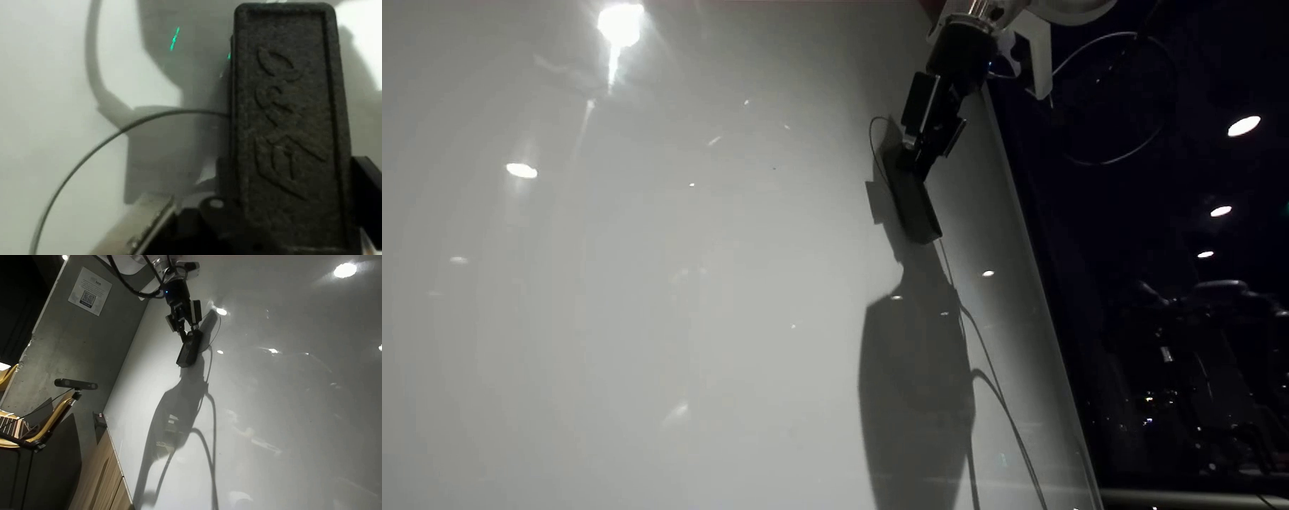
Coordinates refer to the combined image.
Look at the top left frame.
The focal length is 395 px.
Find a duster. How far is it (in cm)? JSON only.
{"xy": [289, 126], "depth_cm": 16.0}
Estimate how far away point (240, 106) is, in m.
0.161
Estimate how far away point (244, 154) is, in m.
0.154
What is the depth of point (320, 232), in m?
0.146
